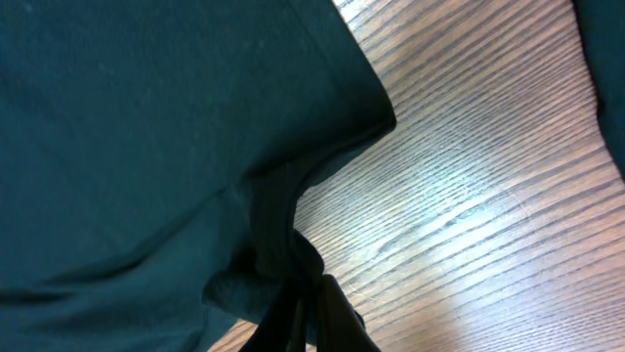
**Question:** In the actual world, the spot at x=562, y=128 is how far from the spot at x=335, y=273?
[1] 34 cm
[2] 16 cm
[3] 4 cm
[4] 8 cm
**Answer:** [2] 16 cm

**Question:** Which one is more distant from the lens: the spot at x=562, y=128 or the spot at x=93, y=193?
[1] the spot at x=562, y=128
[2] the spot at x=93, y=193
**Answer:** [2] the spot at x=93, y=193

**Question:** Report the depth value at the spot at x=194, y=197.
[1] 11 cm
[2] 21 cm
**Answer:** [2] 21 cm

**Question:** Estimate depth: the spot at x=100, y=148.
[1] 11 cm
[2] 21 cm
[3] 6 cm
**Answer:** [2] 21 cm

